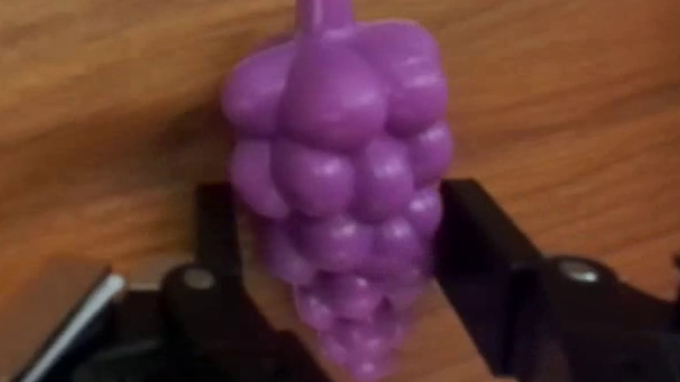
distance camera to the spot at column 251, row 115 (centimeters): 14
distance from camera to the spot at column 25, row 336 (centimeters): 11
the spot at column 468, row 161 rearward offset from the spot at column 332, row 11 (centimeters): 4
the spot at column 25, row 336 ↔ the spot at column 251, row 115 distance (centimeters): 6
the spot at column 173, row 1 depth from viewpoint (centimeters): 16
d(the spot at column 468, row 161, the spot at column 173, row 1) (centimeters): 7
